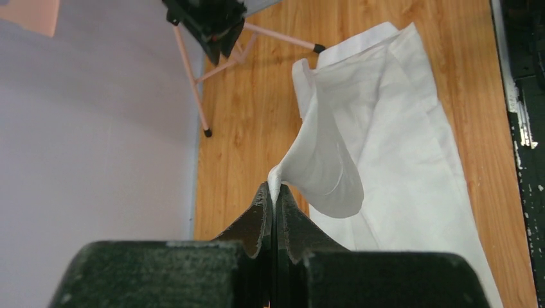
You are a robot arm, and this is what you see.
Let me know the depth of the surface at (434, 96).
1) 47.2 cm
2) 97.5 cm
1
how far away is the surface at (327, 24) from the camera in this shot
1) 63.4 cm
2) 34.9 cm
1
I'd like the distance from the camera to the surface at (499, 180).
1) 41.5 cm
2) 21.0 cm
1
